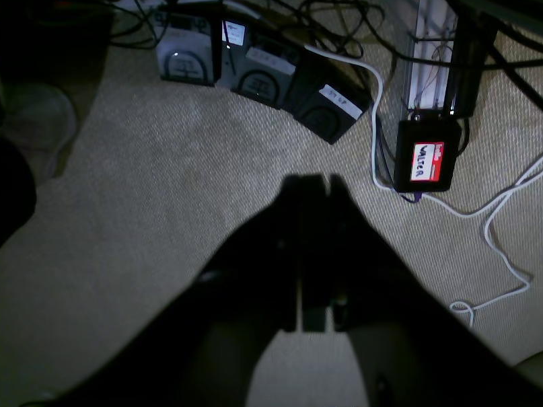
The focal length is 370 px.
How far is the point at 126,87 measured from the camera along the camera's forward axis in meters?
0.738

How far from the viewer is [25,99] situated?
749mm

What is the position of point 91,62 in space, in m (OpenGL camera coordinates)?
(-0.327, 0.257, -0.721)

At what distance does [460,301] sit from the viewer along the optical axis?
0.977 meters

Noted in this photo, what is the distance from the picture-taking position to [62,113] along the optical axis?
2.521ft

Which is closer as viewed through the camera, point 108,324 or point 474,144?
point 474,144

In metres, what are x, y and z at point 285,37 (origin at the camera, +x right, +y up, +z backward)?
(0.027, 0.287, -0.647)

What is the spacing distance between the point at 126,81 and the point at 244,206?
1.121ft

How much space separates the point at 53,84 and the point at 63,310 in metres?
0.668

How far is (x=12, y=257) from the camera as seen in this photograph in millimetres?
1014

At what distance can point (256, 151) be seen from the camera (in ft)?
2.558

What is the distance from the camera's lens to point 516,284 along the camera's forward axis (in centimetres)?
93.4

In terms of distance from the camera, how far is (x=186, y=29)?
59.9cm

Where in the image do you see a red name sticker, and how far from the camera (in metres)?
(427, 161), 0.672 metres

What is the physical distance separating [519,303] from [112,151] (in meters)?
1.127

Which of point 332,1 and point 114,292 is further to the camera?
point 114,292

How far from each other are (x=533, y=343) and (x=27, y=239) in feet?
4.846

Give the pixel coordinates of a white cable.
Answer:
(488,230)
